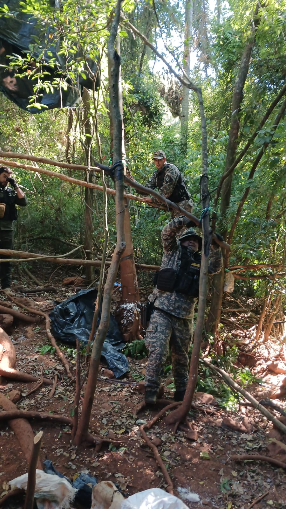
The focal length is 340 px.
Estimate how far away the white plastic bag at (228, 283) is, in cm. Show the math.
Endpoints: (230, 271), (228, 293)
Actual size ≈ 30.1 cm
Size in pixels = √((230 − 228)² + (293 − 271)²) = 22 px
Distance from the camera = focal length × actual size ÷ size in pixels = 340 × 30.1 ÷ 22 = 465.2 cm
